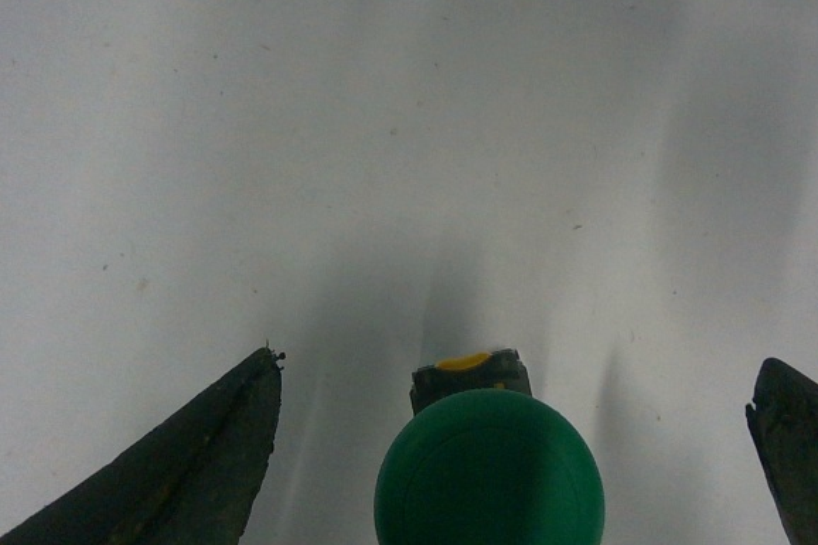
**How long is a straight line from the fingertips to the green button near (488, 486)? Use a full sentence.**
The green button near (488, 486) is located 2.1 centimetres from the end effector's fingertips.

